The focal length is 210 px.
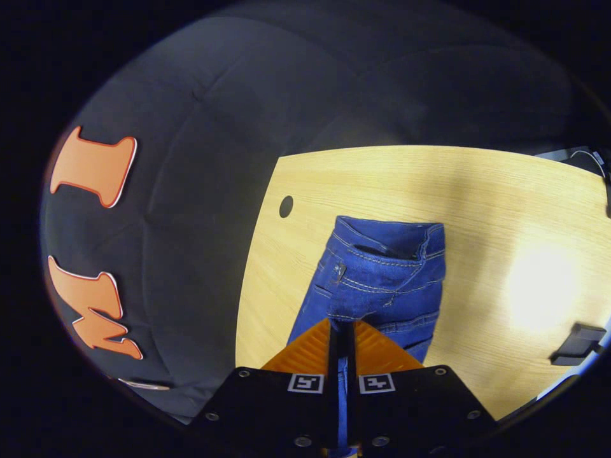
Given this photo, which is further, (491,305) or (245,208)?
(245,208)

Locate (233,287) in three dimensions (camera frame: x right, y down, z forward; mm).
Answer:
(-220, 193, 566)

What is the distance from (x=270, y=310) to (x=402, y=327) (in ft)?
1.199

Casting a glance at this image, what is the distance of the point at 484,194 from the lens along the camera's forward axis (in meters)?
0.150

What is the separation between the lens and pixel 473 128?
0.485 metres

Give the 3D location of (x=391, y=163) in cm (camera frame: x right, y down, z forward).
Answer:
(11.7, -10.6, 25.7)

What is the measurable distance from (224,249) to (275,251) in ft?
0.529

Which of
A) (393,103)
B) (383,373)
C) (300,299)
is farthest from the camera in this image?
(393,103)

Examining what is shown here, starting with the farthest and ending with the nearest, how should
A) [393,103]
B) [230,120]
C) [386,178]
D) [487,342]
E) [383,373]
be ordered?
[393,103] → [230,120] → [386,178] → [487,342] → [383,373]

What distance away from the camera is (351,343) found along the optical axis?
0.303 ft

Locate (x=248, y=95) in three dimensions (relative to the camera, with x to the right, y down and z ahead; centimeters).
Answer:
(-16.6, -38.9, 40.6)

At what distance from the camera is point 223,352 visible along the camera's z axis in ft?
1.879

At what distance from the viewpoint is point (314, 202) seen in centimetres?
37.9

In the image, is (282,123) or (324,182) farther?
(282,123)

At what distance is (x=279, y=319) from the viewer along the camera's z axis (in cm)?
40.5

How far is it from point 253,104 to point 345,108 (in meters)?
0.262

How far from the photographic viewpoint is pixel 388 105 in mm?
479

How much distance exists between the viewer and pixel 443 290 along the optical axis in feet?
0.554

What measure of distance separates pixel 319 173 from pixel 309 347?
0.352 meters

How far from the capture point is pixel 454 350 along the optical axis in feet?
0.445

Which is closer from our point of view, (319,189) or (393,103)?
(319,189)

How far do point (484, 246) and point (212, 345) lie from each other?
2.522ft

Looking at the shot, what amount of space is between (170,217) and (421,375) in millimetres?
500
